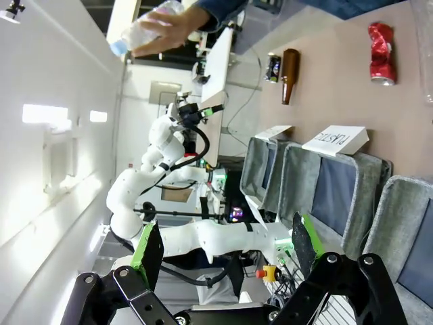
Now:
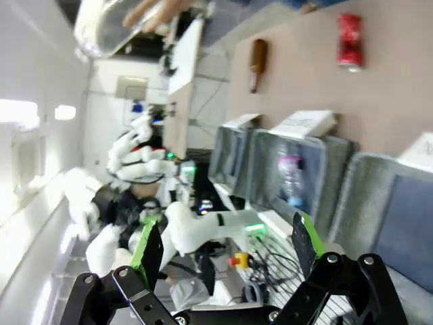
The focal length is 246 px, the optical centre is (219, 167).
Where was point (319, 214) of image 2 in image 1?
[350, 236]
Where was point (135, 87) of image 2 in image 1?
[169, 92]
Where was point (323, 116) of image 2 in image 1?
[357, 133]
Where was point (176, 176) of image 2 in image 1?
[208, 183]
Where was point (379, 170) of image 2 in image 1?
[413, 194]
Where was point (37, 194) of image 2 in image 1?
[68, 194]
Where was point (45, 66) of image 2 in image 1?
[78, 70]
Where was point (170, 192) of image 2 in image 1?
[201, 199]
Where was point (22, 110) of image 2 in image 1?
[54, 113]
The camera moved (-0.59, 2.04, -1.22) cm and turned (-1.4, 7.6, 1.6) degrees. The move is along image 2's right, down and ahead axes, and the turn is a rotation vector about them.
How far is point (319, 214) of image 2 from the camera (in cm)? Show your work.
In image 1: (350, 236)
Lens distortion: too large to triangulate
Depth by eye ≈ 42.4 cm
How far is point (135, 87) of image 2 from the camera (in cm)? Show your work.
In image 1: (169, 92)
Lens distortion: too large to triangulate
Depth by eye ≈ 519.6 cm
